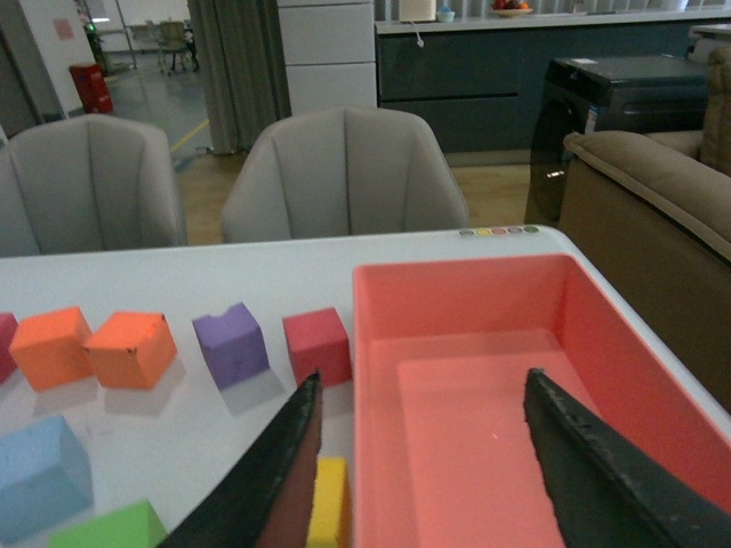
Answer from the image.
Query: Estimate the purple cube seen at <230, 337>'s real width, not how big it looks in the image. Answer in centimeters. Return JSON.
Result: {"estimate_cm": 6.3}
